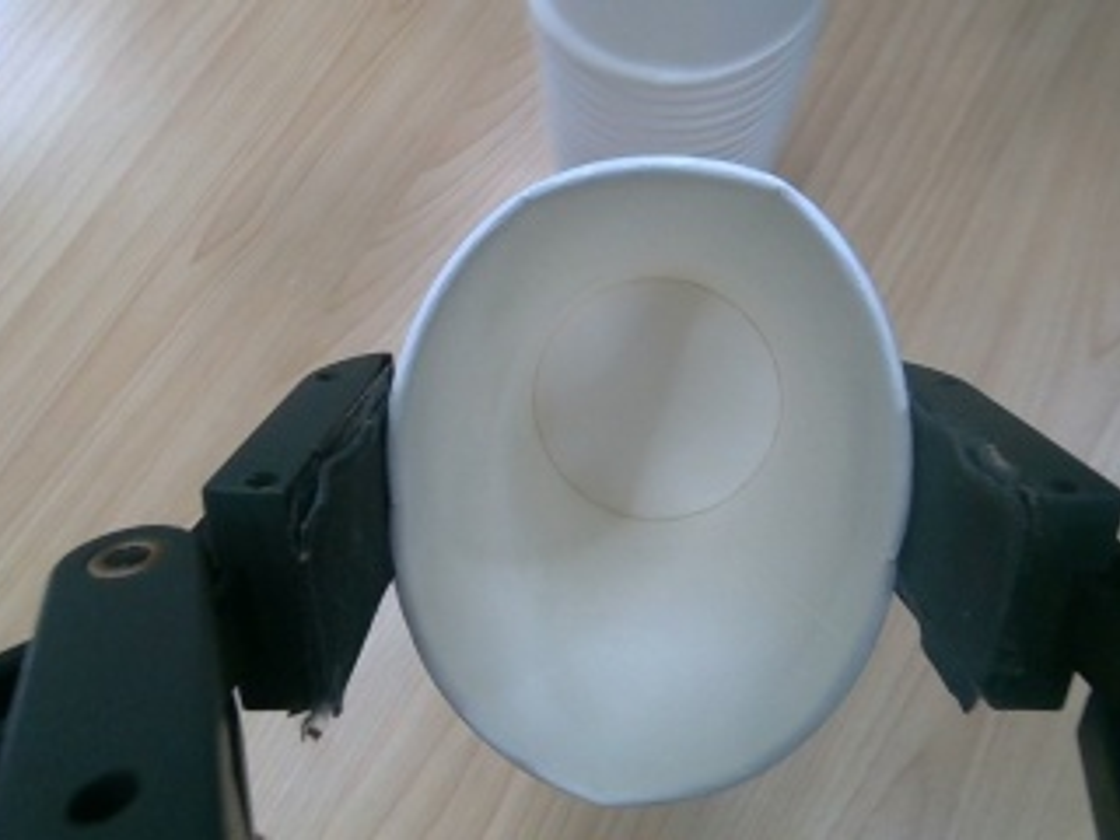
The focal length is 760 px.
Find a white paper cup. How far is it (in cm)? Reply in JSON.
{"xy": [649, 425], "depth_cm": 12.7}
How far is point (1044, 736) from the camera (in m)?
0.218
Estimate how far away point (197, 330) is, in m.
0.263
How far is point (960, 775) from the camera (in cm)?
21.6
